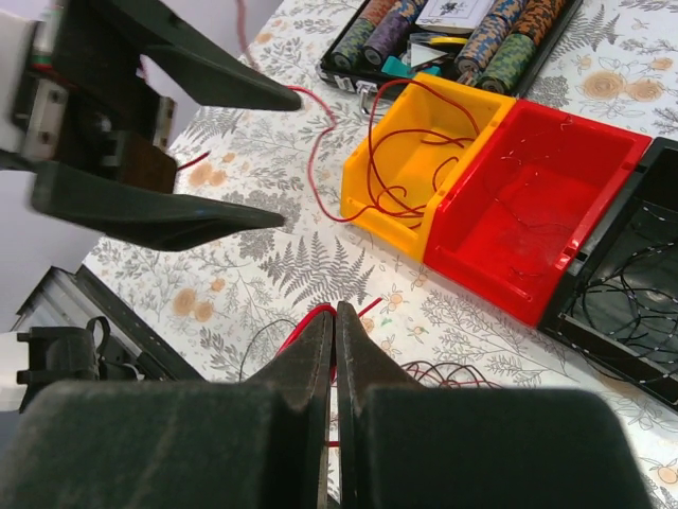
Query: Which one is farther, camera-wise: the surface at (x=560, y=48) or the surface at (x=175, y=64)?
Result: surface at (x=560, y=48)
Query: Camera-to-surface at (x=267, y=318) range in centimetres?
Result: 50.3
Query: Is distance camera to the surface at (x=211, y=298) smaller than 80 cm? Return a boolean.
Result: True
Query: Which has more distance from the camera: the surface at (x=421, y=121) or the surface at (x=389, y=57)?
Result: surface at (x=389, y=57)
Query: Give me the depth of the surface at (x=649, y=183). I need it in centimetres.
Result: 34.8
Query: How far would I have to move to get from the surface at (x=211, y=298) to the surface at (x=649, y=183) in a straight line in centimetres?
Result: 49.1
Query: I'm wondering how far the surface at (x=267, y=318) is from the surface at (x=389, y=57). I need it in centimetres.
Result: 39.0
